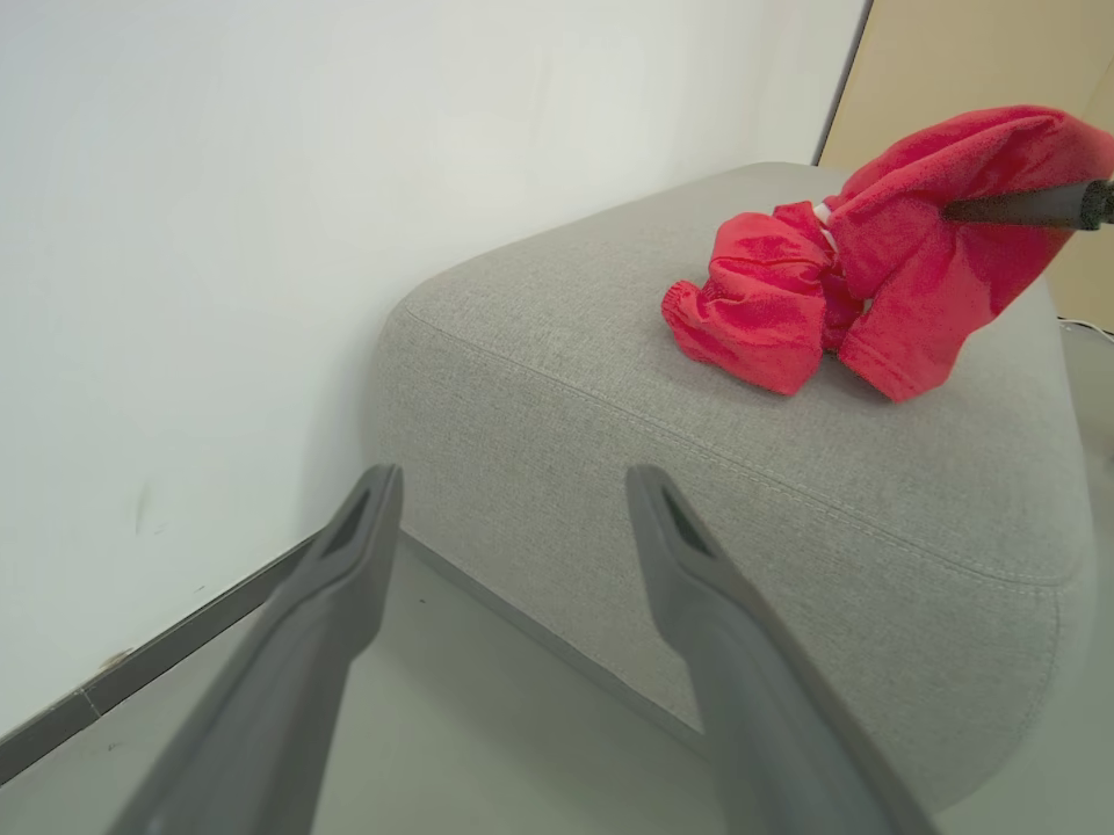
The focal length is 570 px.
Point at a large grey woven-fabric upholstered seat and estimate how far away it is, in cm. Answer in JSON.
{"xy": [769, 486], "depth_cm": 32.3}
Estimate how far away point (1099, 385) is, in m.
1.176
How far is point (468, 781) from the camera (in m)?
0.456
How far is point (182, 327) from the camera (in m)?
0.392
